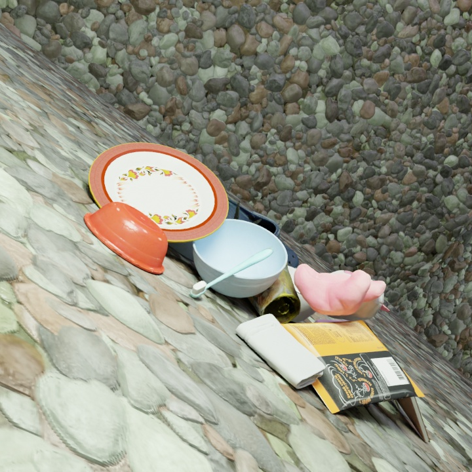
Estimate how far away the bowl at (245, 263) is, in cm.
95.6
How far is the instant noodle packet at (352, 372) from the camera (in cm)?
90.4
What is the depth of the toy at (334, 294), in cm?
101.8
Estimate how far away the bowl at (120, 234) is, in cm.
81.1
